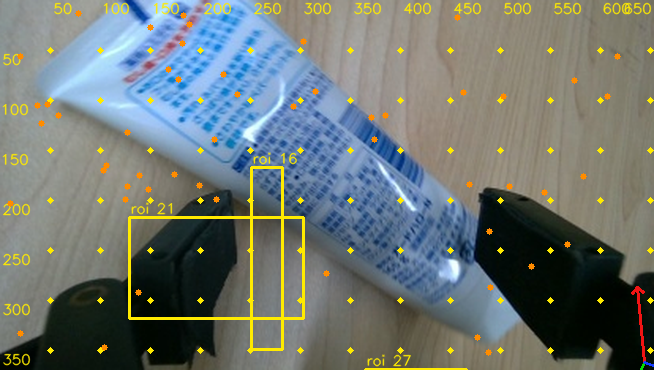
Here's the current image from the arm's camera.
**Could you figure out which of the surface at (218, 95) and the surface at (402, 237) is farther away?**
The surface at (402, 237) is farther.

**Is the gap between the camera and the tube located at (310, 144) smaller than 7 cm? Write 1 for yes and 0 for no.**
0

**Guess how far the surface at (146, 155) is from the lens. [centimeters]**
About 10.3 cm.

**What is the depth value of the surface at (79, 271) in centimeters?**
Somewhere near 9.7 cm.

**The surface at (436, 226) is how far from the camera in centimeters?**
The surface at (436, 226) sits about 11.1 cm away.

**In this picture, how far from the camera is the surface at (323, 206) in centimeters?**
Looks like 10.9 cm.

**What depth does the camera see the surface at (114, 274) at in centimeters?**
10.1 cm.

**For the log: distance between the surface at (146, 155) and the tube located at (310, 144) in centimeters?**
It comes to 5.0 cm.

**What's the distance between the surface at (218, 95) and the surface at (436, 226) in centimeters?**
Just about 7.8 cm.

